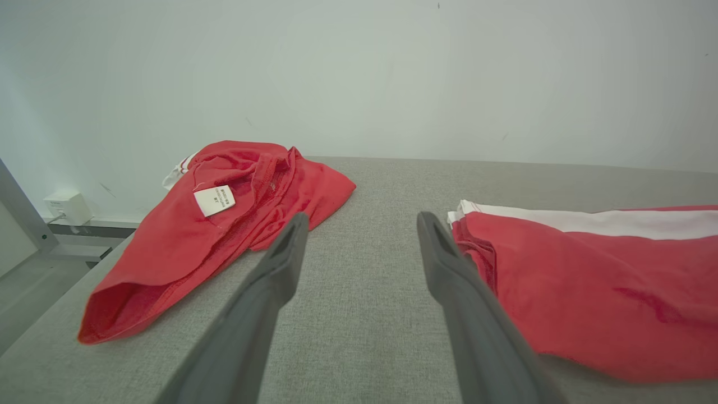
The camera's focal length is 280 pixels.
How far off is pixel column 171, row 82 from whoever took this picture?
The depth is 59.8 centimetres.

Need the farther of pixel column 141, row 54 and the garment located at column 589, row 281 from the camera.
Pixel column 141, row 54 is deeper.

